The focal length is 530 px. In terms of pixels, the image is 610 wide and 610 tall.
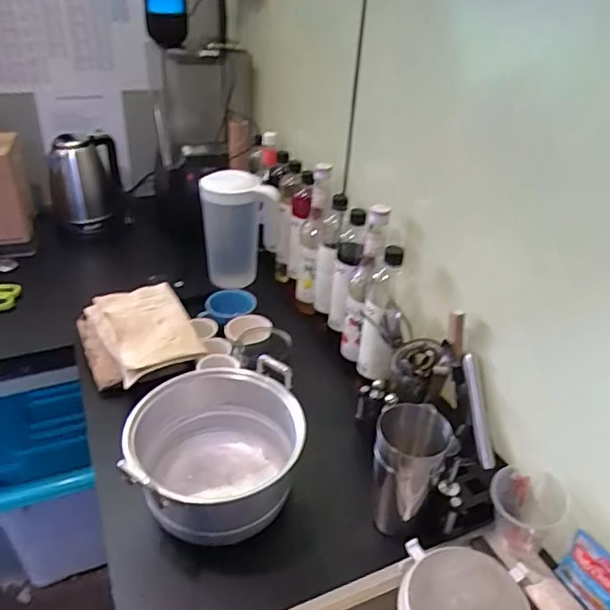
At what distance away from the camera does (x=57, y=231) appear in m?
1.303

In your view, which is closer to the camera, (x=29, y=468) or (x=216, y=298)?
(x=216, y=298)

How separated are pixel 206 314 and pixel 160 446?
298mm

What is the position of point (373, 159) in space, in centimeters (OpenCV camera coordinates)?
(13.8, -29.3, 106.2)

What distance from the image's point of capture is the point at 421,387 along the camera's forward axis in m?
0.787

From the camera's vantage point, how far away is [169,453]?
787 mm

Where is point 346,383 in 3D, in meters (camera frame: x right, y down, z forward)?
(0.073, 0.138, 0.929)

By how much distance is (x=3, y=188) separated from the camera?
3.851 ft

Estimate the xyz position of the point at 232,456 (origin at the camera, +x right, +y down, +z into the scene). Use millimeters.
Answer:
(-108, 226, 785)

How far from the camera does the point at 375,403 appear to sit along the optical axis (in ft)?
2.705

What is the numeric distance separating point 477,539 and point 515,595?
0.365 feet

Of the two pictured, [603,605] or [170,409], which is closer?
[603,605]

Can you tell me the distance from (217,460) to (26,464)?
782 mm

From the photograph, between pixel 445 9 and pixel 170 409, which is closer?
pixel 170 409

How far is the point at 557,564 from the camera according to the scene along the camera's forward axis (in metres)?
0.666

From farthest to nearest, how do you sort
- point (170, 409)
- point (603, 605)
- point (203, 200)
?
point (203, 200) > point (170, 409) > point (603, 605)

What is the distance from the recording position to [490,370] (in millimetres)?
735

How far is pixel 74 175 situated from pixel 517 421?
110.4cm

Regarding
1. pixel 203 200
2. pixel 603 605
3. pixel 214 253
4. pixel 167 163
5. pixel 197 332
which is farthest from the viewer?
pixel 167 163

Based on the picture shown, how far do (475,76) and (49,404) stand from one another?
1351mm

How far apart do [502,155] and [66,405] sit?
1237mm

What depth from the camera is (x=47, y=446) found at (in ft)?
4.429

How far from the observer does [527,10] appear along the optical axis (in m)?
1.133
